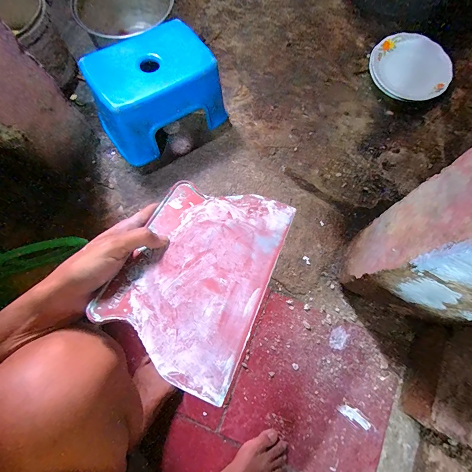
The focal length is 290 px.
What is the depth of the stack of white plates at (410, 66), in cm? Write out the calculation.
Edges: (368, 66), (452, 66)
True size ≈ 22.8 cm
Apparent size = 452 - 368 = 84 px
Distance from the camera = focal length · true size / apparent size = 290 · 22.8 / 84 = 78.7 cm
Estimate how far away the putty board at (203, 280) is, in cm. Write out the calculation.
Edges: (257, 194), (180, 389)
True size ≈ 21.0 cm
Apparent size = √((257 - 180)² + (389 - 194)²) = 210 px
Distance from the camera = focal length · true size / apparent size = 290 · 21.0 / 210 = 29.0 cm
